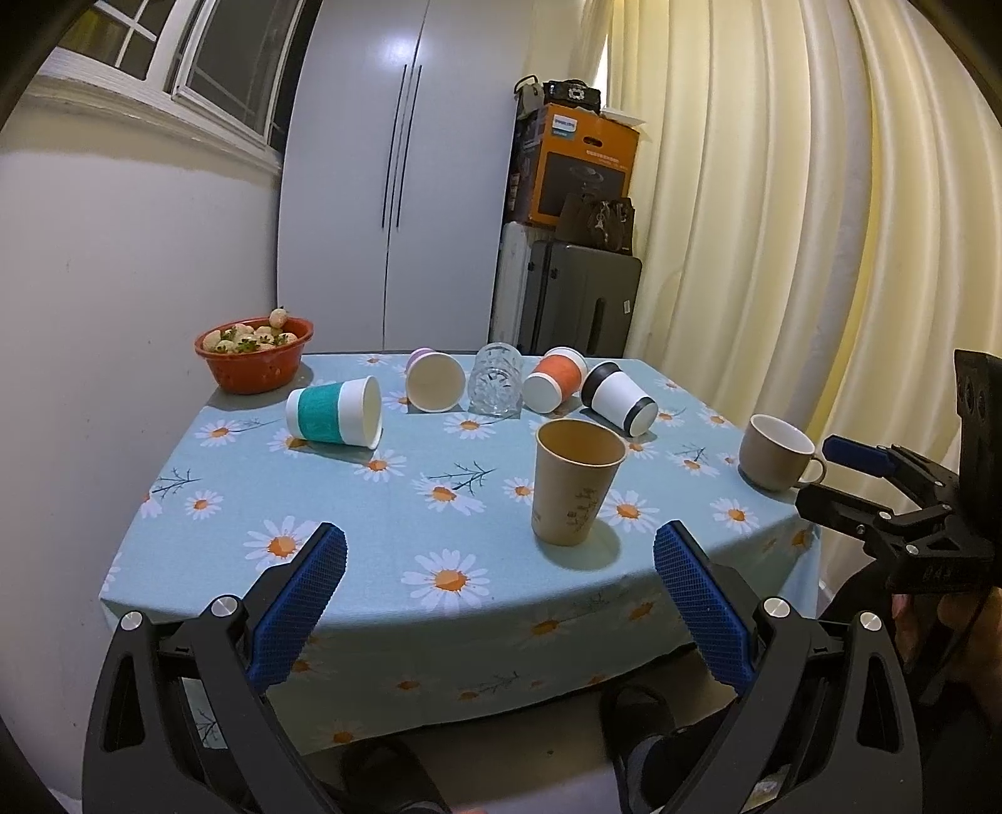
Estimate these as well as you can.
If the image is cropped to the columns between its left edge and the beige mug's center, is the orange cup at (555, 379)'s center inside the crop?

Yes.

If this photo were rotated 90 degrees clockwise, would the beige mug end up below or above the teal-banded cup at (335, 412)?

Below.

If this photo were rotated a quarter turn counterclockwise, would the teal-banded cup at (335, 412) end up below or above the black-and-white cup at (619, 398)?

Below.

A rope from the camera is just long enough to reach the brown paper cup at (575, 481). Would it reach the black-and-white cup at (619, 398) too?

No.

